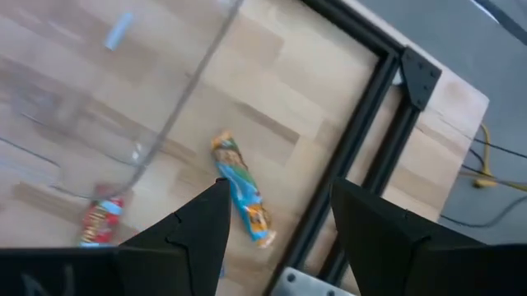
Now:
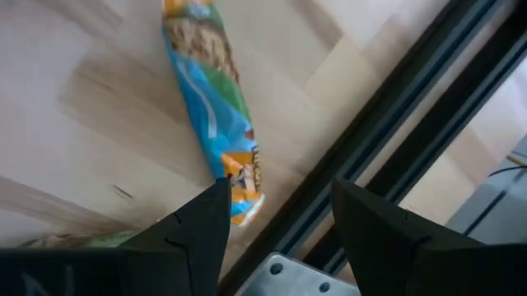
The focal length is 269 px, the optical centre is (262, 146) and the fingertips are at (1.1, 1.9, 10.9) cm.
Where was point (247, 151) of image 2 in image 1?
[257, 202]
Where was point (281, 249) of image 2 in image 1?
[291, 264]
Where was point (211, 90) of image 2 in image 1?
[235, 176]
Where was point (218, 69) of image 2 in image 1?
[237, 166]
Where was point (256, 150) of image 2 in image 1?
[262, 201]
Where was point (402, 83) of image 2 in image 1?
[341, 151]
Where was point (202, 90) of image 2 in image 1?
[231, 176]
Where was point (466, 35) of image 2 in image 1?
[370, 116]
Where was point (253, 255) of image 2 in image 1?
[276, 273]
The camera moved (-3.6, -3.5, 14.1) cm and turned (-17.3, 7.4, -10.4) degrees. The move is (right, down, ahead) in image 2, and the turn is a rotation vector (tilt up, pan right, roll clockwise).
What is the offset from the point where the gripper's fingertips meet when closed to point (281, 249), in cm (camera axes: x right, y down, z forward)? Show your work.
In image 1: (291, 264)
Lens distortion: small
Corrected for the turn = (291, 264) rotated by (17.3, -7.4, 10.4) degrees = (242, 176)
Disparity in y = 176 - 249 = -73 px
Pixels from centre = 176 - 146 = 30 px
Depth = (focal length · move down - pixels from centre · move ahead) / disparity = (269 · (-3.5) - 30 · 14.1) / (-73) = (-941.5 - 423) / (-73) = -1364.5 / (-73) = 18.7 cm
Right of the camera = (x - centre x) · depth / focal length = (281 - 262) · 18.7 / 269 = 1.3 cm
Down from the camera = (y - centre y) · depth / focal length = (249 - 146) · 18.7 / 269 = 7.2 cm
Offset = (right, down, depth) - fingertips = (1.3, 7.2, 18.7) - (1.1, 1.9, 10.9) = (0.2, 5.3, 7.8) cm
Between the fingers? no
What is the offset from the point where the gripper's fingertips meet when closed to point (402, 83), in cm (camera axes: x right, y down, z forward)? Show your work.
In image 1: (341, 151)
Lens distortion: small
Corrected for the turn = (341, 151) rotated by (17.3, -7.4, 10.4) degrees = (312, 81)
Disparity in x = 312 - 402 = -90 px
Pixels from centre = 312 - 262 = 50 px
Depth = (focal length · move right - pixels from centre · move ahead) / disparity = (269 · (-3.6) - 50 · 14.1) / (-90) = (-968.4 - 705) / (-90) = -1673.4 / (-90) = 18.6 cm
Right of the camera = (x - centre x) · depth / focal length = (402 - 262) · 18.6 / 269 = 9.7 cm
Down from the camera = (y - centre y) · depth / focal length = (83 - 146) · 18.6 / 269 = -4.4 cm
Offset = (right, down, depth) - fingertips = (9.7, -4.4, 18.6) - (1.1, 1.9, 10.9) = (8.6, -6.3, 7.7) cm
Between the fingers? no
